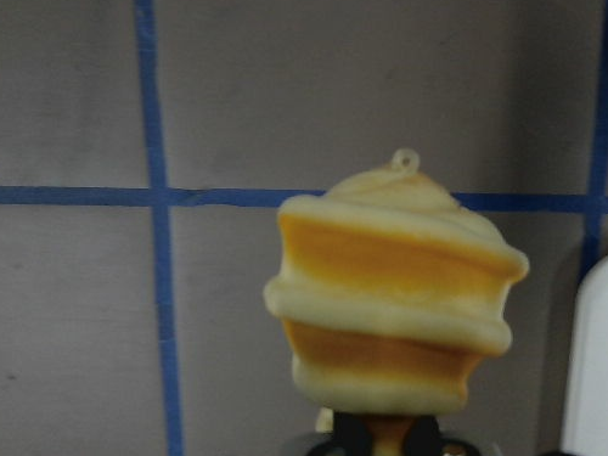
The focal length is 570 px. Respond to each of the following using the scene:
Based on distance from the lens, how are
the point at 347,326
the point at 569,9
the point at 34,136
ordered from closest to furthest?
the point at 347,326
the point at 569,9
the point at 34,136

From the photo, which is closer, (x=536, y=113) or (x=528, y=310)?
(x=536, y=113)

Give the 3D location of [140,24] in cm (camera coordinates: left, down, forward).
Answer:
(8.3, -10.3, 28.7)

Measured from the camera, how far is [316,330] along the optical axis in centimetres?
13.1

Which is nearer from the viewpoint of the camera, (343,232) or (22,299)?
(343,232)

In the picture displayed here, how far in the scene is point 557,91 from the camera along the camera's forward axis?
0.937 feet

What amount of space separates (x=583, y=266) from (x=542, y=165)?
2.49 inches

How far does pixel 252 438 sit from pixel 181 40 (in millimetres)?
231

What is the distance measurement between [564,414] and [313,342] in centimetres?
26.6

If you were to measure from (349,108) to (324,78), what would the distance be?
2.0 cm

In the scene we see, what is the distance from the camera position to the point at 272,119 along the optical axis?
0.973 feet

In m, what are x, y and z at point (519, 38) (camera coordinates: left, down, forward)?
(-0.110, -0.097, 0.279)

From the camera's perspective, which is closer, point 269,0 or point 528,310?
point 269,0

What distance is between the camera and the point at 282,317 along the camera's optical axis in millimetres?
135

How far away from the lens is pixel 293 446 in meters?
0.126

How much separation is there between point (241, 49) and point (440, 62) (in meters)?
0.103

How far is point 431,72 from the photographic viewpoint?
0.286 meters

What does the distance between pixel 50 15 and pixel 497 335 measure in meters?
0.269

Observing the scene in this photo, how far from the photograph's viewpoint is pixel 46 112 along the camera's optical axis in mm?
302

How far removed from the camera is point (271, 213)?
1.017ft

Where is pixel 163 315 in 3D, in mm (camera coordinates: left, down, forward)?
(80, 50, 329)

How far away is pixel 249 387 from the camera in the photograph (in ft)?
1.110

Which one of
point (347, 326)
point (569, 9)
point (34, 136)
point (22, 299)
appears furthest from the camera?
point (22, 299)
